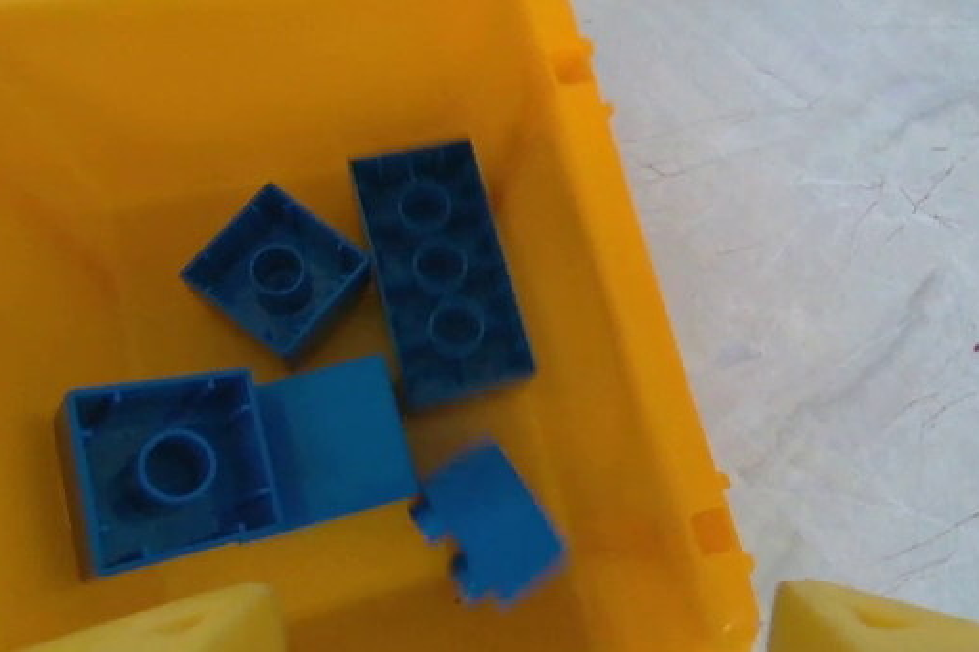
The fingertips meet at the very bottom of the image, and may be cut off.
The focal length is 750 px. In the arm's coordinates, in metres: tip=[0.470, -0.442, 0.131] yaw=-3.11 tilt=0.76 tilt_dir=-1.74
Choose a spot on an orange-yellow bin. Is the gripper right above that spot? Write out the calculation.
Orange-yellow bin: pixel (630, 356)
Spot straight below the gripper: (456, 597)
Gap right in the image ≈ 0.024 m
Gap up in the image ≈ 0.041 m
Image right, in the arm's axes = (cos(yaw), sin(yaw)) = (cos(-3.11), sin(-3.11)) = (-1.000, -0.032)
Image up, in the arm's axes = (-sin(yaw), cos(yaw)) = (0.032, -1.000)
Move = gap right × image right + gap up × image up = 0.024 × (-1.000, -0.032) + 0.041 × (0.032, -1.000) = (-0.023, -0.042) m
New position = tip + move = (0.470, -0.442) + (-0.023, -0.042) = (0.447, -0.484) m
Length of the move = √((-0.023)² + (-0.042)²) = 0.048 m
Lined up (within 0.02 m)? 0.048 ≥ 0.02, so no
